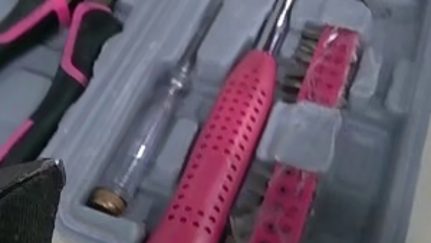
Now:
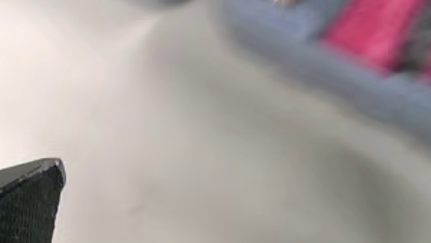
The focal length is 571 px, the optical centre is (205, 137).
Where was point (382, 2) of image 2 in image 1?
[201, 195]
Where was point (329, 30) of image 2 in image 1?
[154, 235]
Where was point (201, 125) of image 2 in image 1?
out of view
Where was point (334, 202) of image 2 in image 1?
out of view
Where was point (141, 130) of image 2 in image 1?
out of view
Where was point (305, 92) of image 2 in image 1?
out of view
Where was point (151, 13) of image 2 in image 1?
out of view
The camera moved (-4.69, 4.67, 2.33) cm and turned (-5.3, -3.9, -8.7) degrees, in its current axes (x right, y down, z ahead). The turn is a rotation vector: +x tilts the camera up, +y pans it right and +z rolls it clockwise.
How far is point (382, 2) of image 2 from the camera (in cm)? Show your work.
Match in image 1: (201, 195)
Lens distortion: small
Without the rotation = (201, 195) rotated by (5.3, 3.9, 8.7) degrees = (235, 144)
Disparity in x = 235 - 382 = -147 px
Pixels from centre = 235 - 205 = 30 px
Depth = (focal length · move right - pixels from centre · move ahead) / disparity = (571 · (-4.69) - 30 · 2.33) / (-147) = (-2677.99 - 69.9) / (-147) = -2747.89 / (-147) = 18.7 cm
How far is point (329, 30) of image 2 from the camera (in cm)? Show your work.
Match in image 1: (154, 235)
Lens distortion: small
Without the rotation = (154, 235) rotated by (5.3, 3.9, 8.7) degrees = (183, 175)
Disparity in x = 183 - 329 = -146 px
Pixels from centre = 183 - 205 = -22 px
Depth = (focal length · move right - pixels from centre · move ahead) / disparity = (571 · (-4.69) - (-22) · 2.33) / (-146) = (-2677.99 - (-51.26)) / (-146) = -2626.73 / (-146) = 18.0 cm
